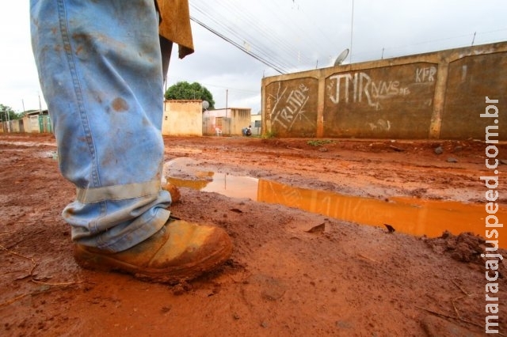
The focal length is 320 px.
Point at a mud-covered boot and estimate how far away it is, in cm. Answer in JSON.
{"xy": [164, 253], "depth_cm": 58.5}
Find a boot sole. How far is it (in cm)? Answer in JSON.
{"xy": [151, 273], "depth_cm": 57.6}
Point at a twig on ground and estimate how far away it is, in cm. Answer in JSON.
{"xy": [56, 284], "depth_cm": 56.3}
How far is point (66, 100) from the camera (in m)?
0.540
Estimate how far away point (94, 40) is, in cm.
54.7
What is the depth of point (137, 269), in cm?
57.9
